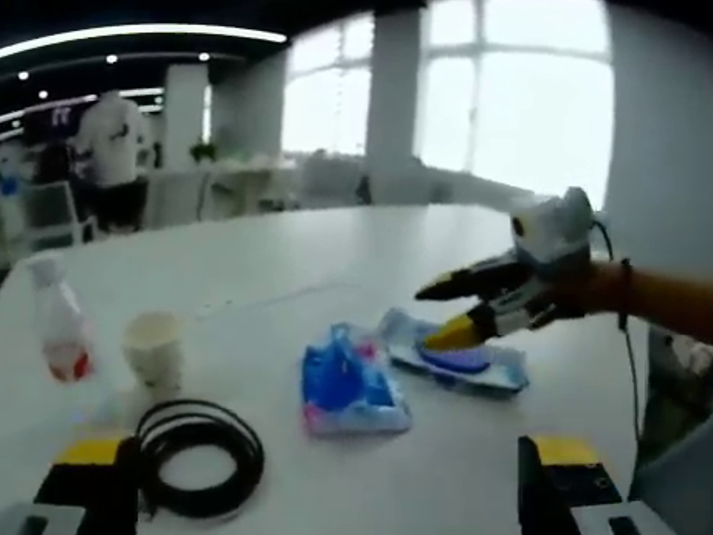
[request] Starting from the centre of the picture, which direction leads toward the wet-wipe pack, right or left?
[reply] right
[request] In a mirror-image copy of this photo, is the wet-wipe pack to the left or right of the blue tissue packet located at <351, 388>?
[reply] left
[request] If the blue tissue packet located at <351, 388> is to end up where the paper cup is now, must it go left or right in the camera view?
[reply] left
[request] In a vertically flipped version of this photo, is the paper cup on the right or left?
[reply] left
